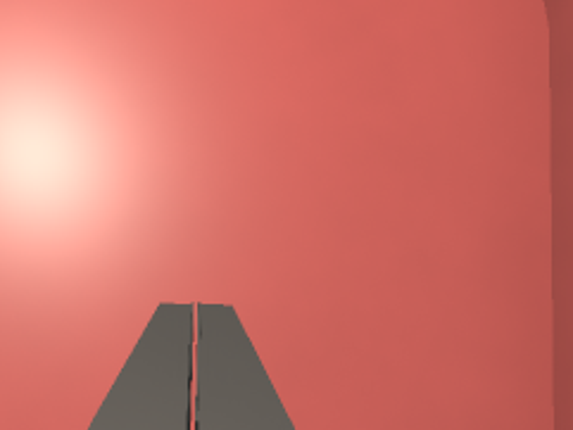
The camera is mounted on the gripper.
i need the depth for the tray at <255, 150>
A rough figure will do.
That's 0.23 m.
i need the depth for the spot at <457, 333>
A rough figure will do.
That's 0.23 m.
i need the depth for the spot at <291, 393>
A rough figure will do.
That's 0.20 m.
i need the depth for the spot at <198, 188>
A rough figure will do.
That's 0.22 m.
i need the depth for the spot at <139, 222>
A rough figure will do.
That's 0.21 m.
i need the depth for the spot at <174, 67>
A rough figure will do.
That's 0.23 m.
